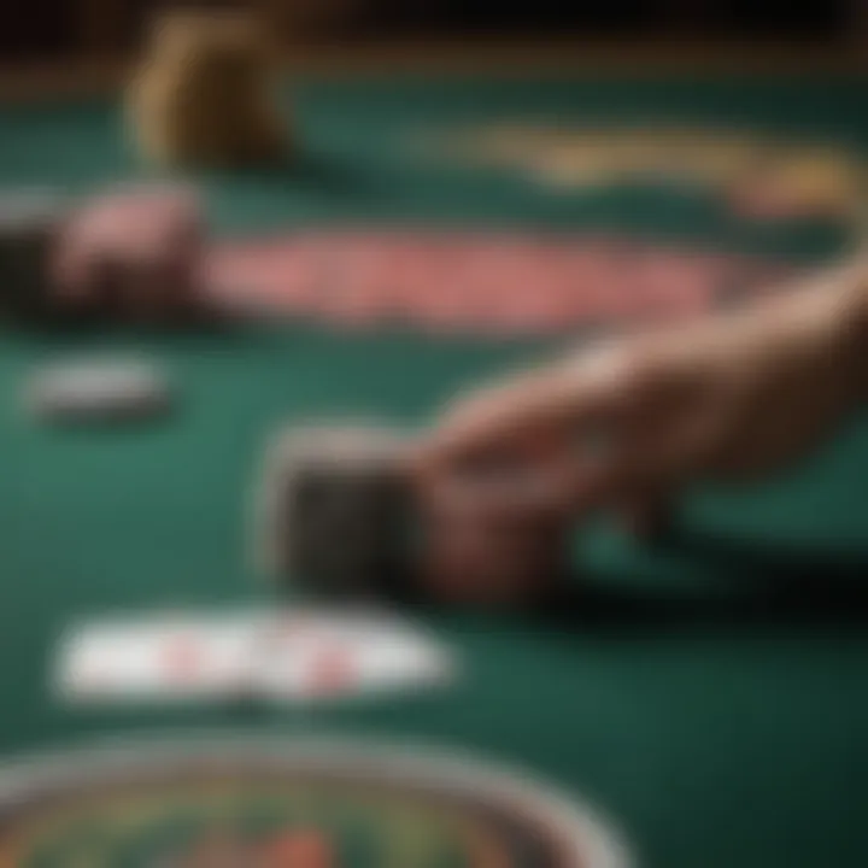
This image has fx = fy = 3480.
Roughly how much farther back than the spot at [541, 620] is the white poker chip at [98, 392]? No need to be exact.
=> The gap is 17 cm.
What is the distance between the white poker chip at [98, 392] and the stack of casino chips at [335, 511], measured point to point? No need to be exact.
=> My estimate is 18 cm.
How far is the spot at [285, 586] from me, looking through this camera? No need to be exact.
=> The depth is 81 cm.
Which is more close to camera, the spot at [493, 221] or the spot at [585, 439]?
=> It looks like the spot at [585, 439] is nearer.
